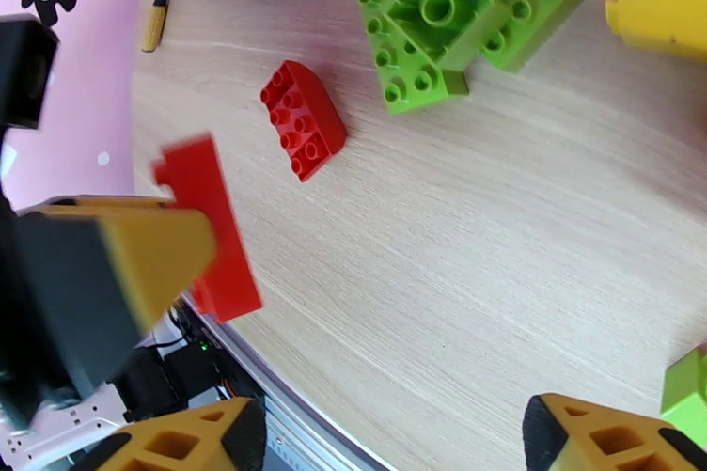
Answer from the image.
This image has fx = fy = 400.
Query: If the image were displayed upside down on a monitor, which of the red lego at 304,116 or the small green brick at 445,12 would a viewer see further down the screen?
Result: the small green brick
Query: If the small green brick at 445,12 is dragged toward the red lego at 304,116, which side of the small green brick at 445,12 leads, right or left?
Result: left
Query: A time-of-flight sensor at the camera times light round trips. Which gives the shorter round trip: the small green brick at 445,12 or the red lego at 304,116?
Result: the small green brick
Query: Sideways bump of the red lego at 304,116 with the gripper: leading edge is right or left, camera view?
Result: left
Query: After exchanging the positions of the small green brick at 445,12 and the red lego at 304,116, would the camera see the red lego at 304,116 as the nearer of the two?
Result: yes
